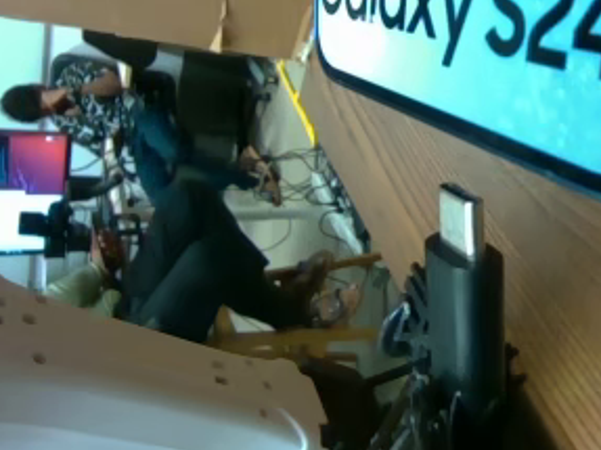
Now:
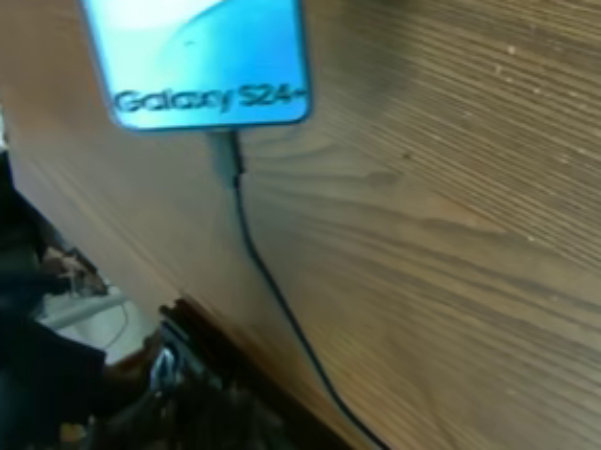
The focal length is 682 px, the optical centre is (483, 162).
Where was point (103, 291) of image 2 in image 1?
[278, 201]
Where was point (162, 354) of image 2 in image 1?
[395, 307]
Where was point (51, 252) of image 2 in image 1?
[250, 151]
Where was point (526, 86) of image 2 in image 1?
out of view
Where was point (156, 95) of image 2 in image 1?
moved
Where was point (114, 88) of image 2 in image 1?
moved
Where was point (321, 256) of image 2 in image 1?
out of view
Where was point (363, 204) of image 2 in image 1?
out of view
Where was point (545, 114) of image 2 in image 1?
out of view
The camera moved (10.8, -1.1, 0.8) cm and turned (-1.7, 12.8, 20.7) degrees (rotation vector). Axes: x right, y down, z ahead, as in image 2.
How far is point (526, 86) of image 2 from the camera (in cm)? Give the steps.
Same point in image 1: out of view, so can't triangulate
Depth by eye ≈ 27.4 cm
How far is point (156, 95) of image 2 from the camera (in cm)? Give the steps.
Same point in image 1: it moved, so can't triangulate
Depth by eye ≈ 25.7 cm
